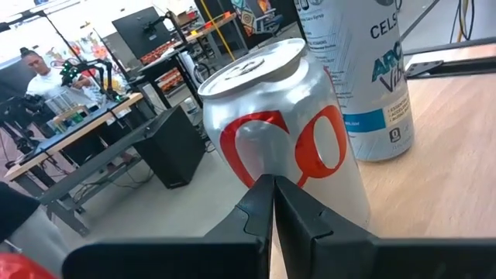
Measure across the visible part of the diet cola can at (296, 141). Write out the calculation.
True size ≈ 5.8 cm
Opposite edges: (227, 162), (344, 127)
Size in the image = sqrt((344 - 227)^2 + (162 - 127)^2) = 122 px
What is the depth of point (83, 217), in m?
2.66
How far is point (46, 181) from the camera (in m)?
2.39
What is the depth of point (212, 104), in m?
0.11
